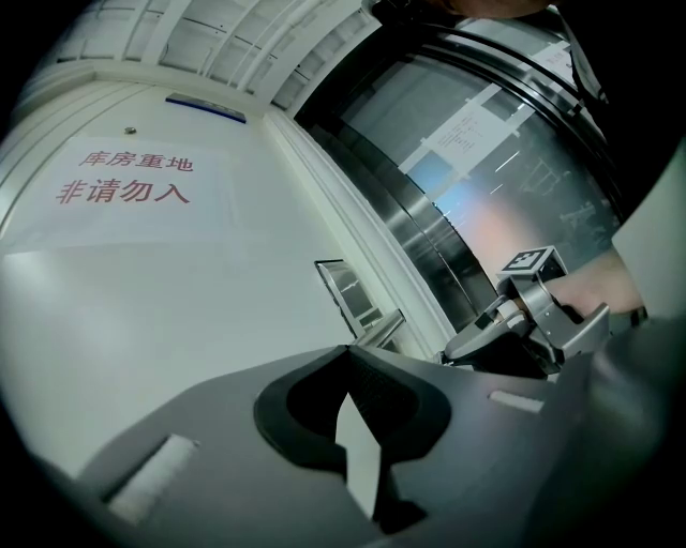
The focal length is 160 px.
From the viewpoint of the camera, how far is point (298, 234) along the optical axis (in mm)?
256

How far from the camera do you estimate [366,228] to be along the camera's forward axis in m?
0.35

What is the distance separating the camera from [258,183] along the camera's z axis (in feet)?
0.86

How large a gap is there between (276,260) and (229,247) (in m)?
0.06

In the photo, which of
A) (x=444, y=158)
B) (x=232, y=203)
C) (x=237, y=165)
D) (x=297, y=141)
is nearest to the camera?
(x=232, y=203)

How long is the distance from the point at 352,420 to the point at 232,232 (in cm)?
25.4

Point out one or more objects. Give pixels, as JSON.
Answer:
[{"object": "lever handle", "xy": [383, 324]}]

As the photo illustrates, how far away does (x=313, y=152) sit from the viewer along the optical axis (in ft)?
1.55

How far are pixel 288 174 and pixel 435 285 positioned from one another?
63.0cm

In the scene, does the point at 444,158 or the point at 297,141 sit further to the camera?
the point at 444,158

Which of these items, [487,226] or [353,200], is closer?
[353,200]

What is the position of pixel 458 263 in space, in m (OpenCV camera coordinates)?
(0.435, -0.026, 0.553)

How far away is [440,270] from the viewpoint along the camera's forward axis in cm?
58.6

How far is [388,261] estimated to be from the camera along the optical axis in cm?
32.7

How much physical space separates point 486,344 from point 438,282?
0.49 metres

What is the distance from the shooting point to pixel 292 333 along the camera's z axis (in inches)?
6.14

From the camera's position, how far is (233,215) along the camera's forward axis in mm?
185

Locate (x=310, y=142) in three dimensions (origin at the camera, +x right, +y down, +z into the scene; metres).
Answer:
(-0.138, -0.491, 0.515)
